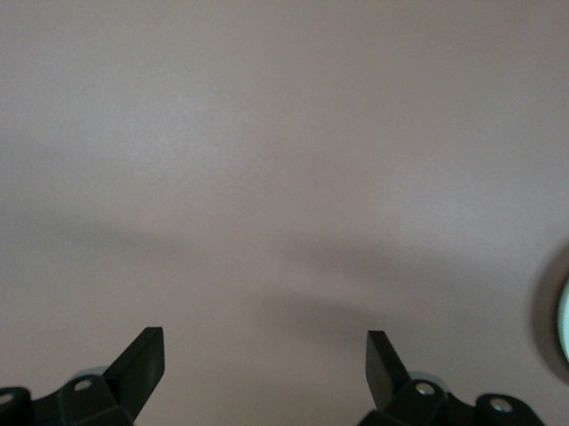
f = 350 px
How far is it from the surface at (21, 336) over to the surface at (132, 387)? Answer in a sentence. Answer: The vector from the surface at (21, 336) to the surface at (132, 387) has a length of 337 mm.
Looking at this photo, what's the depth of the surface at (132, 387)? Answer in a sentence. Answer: From where the picture was taken, the surface at (132, 387) is about 123 mm away.
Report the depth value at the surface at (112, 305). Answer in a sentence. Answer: The photo places the surface at (112, 305) at a depth of 365 mm.
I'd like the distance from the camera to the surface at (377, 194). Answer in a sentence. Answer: Looking through the camera, the surface at (377, 194) is about 368 mm away.
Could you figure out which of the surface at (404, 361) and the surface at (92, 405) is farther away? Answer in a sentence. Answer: Of the surface at (404, 361) and the surface at (92, 405), the one with the larger depth is the surface at (404, 361).
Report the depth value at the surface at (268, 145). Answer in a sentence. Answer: The camera depth at the surface at (268, 145) is 360 mm.
